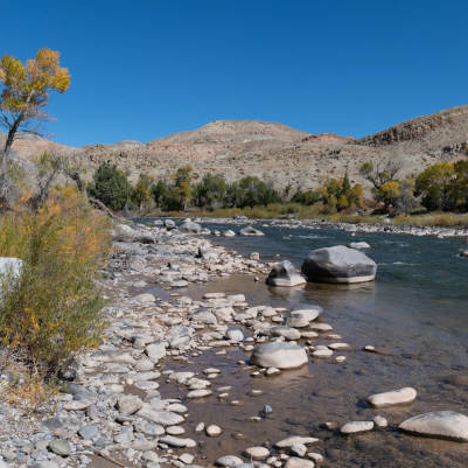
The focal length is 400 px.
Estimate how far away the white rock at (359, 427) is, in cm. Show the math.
Opposite edges: (339, 429), (374, 424)
Real size ≈ 30.6 cm
Size in pixels = √((374 − 339)² + (429 − 424)²) = 35 px
Depth = focal length × real size / size in pixels = 400 × 30.6 / 35 = 349.7 cm
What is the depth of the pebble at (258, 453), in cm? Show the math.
Opposite edges: (244, 453), (270, 453)
Real size ≈ 19.7 cm
Size in pixels = 270 − 244 = 26 px
Depth = focal length × real size / size in pixels = 400 × 19.7 / 26 = 303.1 cm
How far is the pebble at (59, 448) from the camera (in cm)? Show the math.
Opposite edges: (48, 443), (71, 452)
Real size ≈ 17.1 cm
Size in pixels = √((71 − 48)² + (452 − 443)²) = 25 px
Depth = focal length × real size / size in pixels = 400 × 17.1 / 25 = 273.6 cm
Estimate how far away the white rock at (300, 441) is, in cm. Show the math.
Opposite edges: (274, 444), (318, 438)
Real size ≈ 35.8 cm
Size in pixels = √((318 − 274)² + (444 − 438)²) = 44 px
Depth = focal length × real size / size in pixels = 400 × 35.8 / 44 = 325.5 cm
